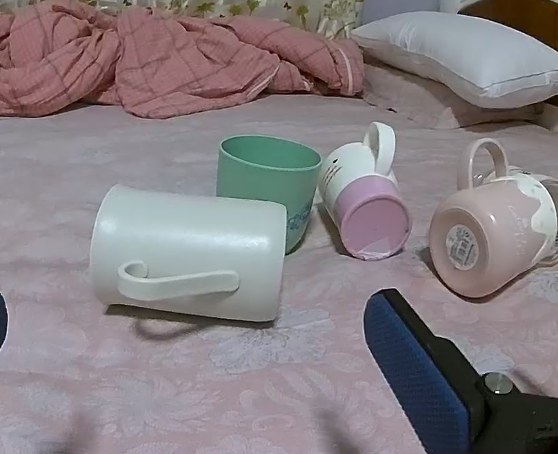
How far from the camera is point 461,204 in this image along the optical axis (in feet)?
0.989

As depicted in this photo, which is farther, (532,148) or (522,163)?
(532,148)

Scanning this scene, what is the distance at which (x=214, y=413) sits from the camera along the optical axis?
7.55 inches

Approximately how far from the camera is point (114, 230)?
0.752 feet

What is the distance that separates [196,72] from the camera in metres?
0.992

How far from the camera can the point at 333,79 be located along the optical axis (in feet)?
3.839

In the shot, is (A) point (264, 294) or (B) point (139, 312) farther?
(B) point (139, 312)

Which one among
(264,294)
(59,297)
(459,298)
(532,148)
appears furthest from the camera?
(532,148)

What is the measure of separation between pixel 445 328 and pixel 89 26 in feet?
3.672

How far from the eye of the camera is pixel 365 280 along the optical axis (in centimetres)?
32.8

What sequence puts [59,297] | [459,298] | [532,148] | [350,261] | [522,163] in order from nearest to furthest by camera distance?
[59,297] → [459,298] → [350,261] → [522,163] → [532,148]

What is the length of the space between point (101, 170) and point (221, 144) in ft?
0.805

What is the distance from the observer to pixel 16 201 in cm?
39.8

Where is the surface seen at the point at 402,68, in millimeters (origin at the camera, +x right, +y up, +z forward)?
(374, 436, 1135)

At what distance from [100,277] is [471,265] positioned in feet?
0.840

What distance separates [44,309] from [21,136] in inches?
22.05

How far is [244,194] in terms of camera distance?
1.123ft

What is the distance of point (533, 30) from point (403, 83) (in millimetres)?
485

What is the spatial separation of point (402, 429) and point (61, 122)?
0.840 m

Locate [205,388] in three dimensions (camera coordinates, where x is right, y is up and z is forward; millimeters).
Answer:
(-34, -85, 209)

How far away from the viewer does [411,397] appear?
0.092 m

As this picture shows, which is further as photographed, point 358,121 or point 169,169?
point 358,121

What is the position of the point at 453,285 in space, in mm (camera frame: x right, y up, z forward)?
(140, -49, 317)
